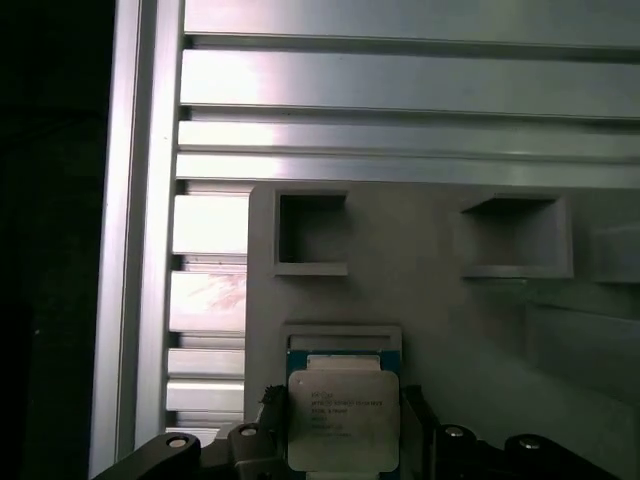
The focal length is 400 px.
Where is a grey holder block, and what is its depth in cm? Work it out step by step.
Pixel: (514, 235)
Endpoints: (456, 235), (570, 235)
Apparent size = 570 - 456 = 114 px
True size ~ 5.2 cm
Depth = focal length * true size / apparent size = 400 * 5.2 / 114 = 18.2 cm
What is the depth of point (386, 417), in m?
0.151
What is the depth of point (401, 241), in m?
0.202
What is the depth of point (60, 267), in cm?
103.4
